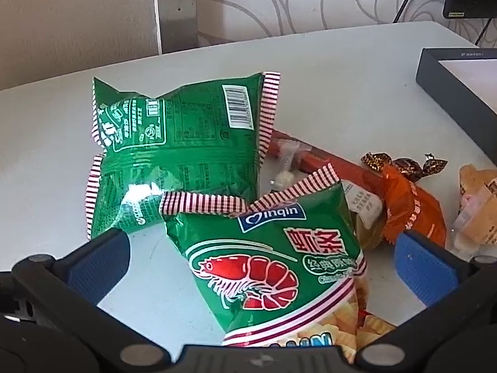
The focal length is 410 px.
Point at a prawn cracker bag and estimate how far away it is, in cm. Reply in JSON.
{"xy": [278, 267], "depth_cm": 16.8}
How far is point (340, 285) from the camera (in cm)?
16.9
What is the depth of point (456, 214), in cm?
28.6
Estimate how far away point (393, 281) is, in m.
0.239
